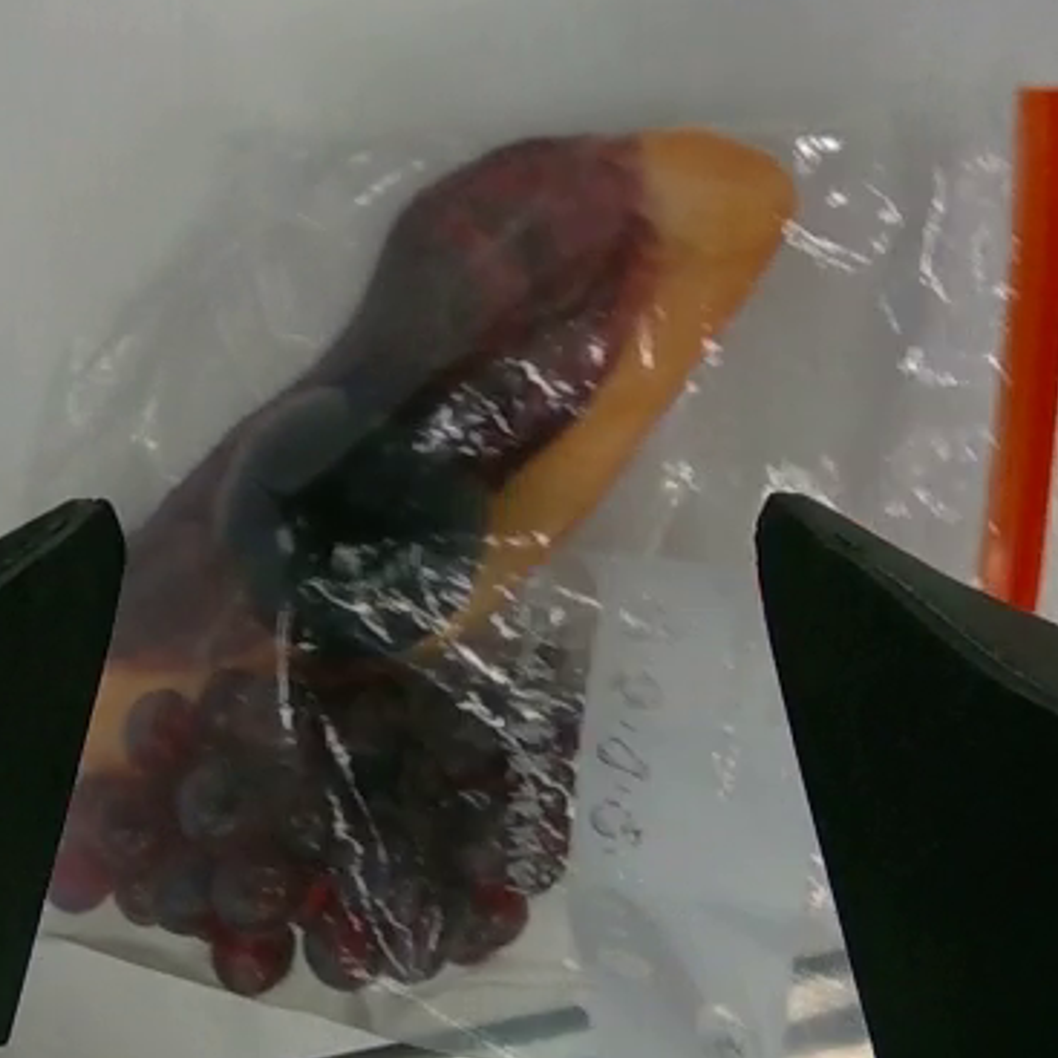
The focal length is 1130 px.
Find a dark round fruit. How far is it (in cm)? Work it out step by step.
Location: (255, 886)
Endpoints: (258, 854), (258, 929)
Apparent span = 929 - 854 = 75 px
True span ~ 1.8 cm
Depth = focal length * true span / apparent span = 1130 * 1.8 / 75 = 27.1 cm
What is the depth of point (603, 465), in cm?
27.0
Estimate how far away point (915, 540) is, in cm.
29.2
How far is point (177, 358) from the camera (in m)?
0.334
